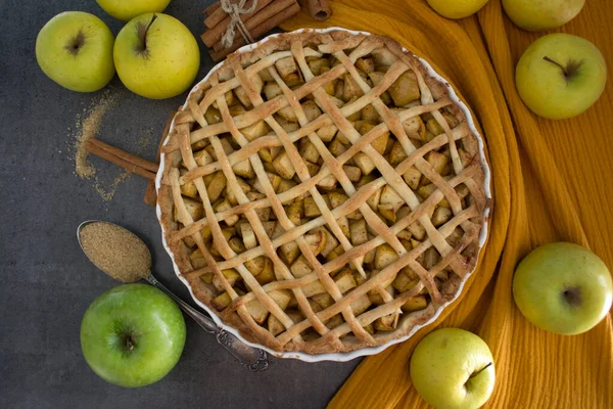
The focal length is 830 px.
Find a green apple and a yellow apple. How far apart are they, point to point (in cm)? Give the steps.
Green apple: at (132, 335), depth ≈ 64.9 cm
Yellow apple: at (563, 288), depth ≈ 64.2 cm
Difference across the image ≈ 33.8 cm
Depth difference = 64.9 − 64.2 = 0.7 cm
Total distance = √(difference across the image² + depth difference²) = √(33.8² + 0.7²) = 33.8 cm
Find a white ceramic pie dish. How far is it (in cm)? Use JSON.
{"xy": [364, 350], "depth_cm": 61.1}
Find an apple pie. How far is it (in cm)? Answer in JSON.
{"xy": [323, 192], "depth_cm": 61.4}
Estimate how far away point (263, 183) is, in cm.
60.4
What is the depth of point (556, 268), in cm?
64.5
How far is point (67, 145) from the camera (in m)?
0.715
